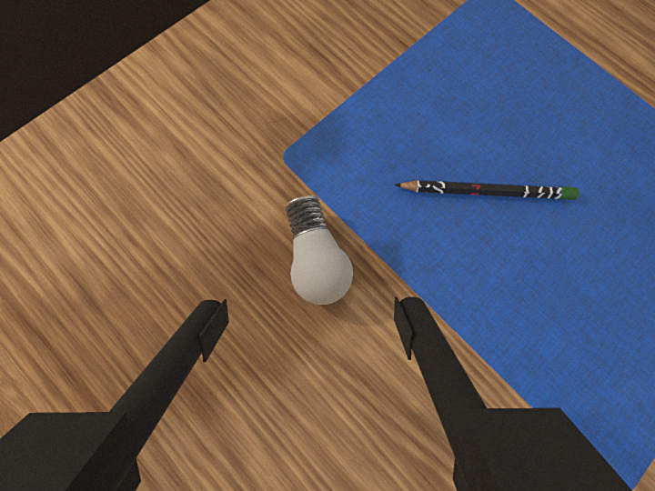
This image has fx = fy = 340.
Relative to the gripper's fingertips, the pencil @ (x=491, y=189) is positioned 135 mm to the right, 36 mm up and 137 mm forward.
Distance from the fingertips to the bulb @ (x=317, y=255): 74 mm.
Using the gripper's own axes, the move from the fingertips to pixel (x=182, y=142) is 113 mm to the left, 71 mm up and 155 mm forward.
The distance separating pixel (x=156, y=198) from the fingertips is 184 mm.
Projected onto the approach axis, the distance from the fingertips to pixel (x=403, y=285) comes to 105 mm.
